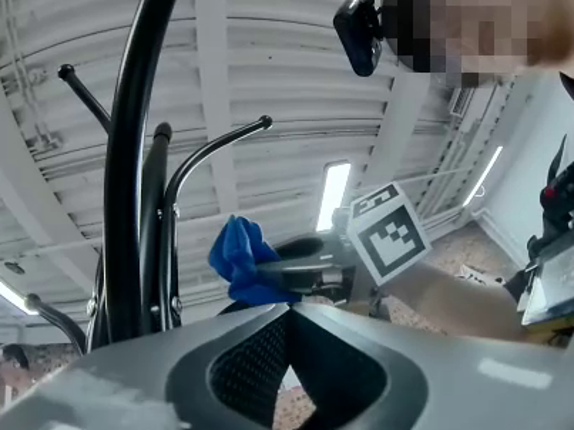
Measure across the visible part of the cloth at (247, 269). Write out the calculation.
True size ≈ 6.8 cm
Endpoints: (226, 282), (276, 252)
Size in pixels = √((276 − 226)² + (282 − 252)²) = 58 px
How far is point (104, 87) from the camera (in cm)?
106.3
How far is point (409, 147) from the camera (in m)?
2.543
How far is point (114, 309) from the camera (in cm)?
6.8
